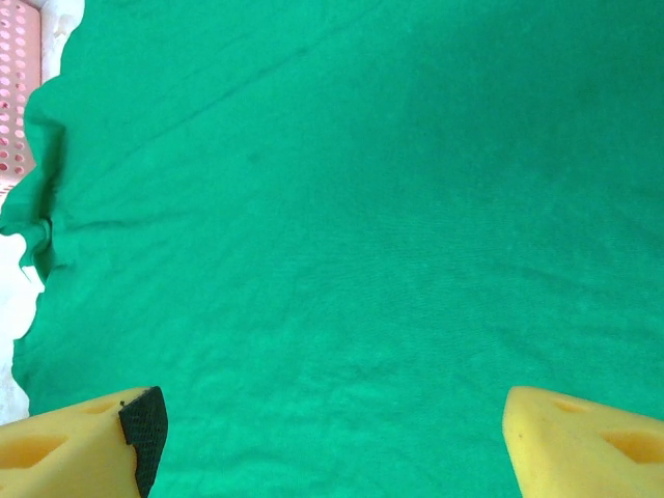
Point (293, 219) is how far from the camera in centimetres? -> Approx. 25.6 cm
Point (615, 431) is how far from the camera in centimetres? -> Approx. 7.0 cm
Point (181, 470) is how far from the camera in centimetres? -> Approx. 29.3 cm
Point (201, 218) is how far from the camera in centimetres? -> Approx. 30.4 cm
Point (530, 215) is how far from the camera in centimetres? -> Approx. 18.1 cm
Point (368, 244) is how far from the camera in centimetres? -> Approx. 22.5 cm
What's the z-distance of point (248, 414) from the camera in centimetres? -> Approx. 26.2 cm
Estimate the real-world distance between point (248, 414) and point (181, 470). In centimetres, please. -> Approx. 8.3 cm
